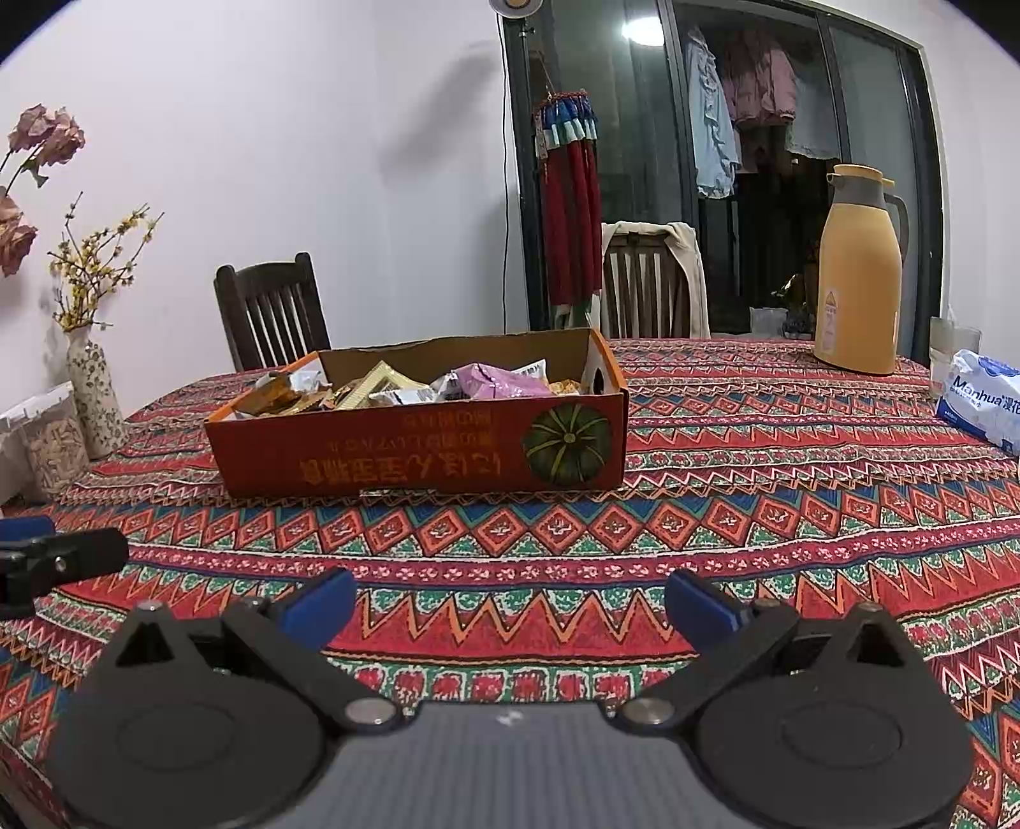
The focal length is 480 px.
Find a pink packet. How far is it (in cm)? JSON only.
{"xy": [483, 381], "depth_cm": 34.8}
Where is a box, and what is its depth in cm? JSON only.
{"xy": [522, 444], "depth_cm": 31.5}
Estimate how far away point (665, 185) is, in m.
1.811
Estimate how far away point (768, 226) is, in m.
2.979
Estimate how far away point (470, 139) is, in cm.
167.8
